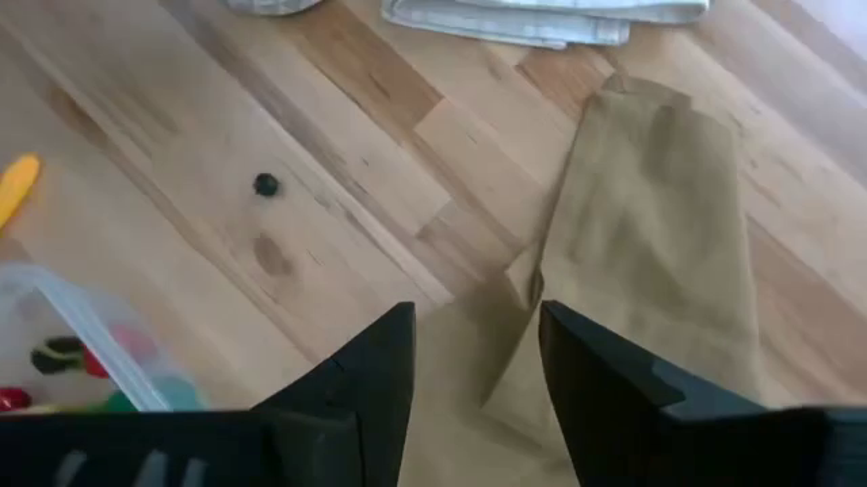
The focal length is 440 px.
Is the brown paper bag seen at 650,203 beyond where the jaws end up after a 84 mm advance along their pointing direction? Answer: yes
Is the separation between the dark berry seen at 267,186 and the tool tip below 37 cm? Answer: yes
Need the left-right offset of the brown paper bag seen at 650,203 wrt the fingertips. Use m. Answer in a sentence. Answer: Seen from the wrist camera, the brown paper bag seen at 650,203 is offset from the fingertips by 0.115 m right.
